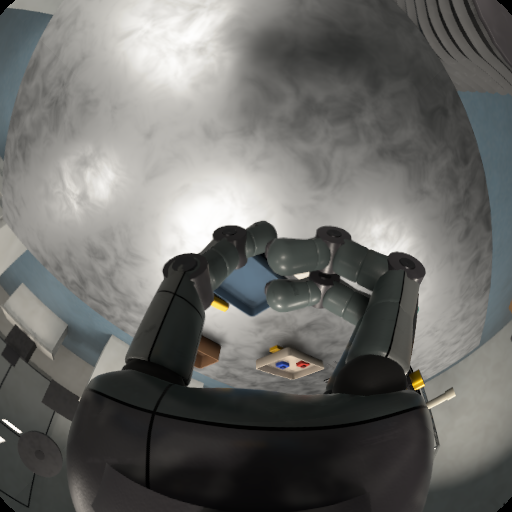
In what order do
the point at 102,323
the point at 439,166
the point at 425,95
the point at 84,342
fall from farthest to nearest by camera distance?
the point at 84,342, the point at 102,323, the point at 439,166, the point at 425,95

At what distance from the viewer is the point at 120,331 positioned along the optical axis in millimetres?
2084

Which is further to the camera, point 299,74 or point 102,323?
point 102,323

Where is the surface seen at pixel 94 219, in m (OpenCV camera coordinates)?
(-0.324, -0.073, 0.335)

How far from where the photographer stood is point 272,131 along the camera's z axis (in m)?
0.250

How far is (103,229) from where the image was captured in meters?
0.347

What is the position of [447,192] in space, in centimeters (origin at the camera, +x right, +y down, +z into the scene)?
(35.2, -11.7, 26.4)

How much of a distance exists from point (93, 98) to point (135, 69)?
92mm

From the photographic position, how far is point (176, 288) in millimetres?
72

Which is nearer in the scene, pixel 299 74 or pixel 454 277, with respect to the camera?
pixel 299 74

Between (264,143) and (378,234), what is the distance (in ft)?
0.795

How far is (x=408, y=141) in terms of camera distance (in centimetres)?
23.1

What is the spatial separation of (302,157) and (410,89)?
0.214 m

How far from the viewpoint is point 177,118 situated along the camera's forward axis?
0.240 m

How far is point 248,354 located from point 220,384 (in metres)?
2.706

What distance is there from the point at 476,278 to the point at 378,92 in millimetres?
578

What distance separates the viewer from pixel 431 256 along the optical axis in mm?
344

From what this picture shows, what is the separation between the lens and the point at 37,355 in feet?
7.588

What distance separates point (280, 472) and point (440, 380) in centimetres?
569.4

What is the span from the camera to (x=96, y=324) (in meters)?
2.089

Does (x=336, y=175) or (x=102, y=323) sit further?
(x=102, y=323)

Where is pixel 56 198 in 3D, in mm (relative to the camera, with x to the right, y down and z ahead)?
(-437, -126, 305)

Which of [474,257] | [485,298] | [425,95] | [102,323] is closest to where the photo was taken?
[425,95]
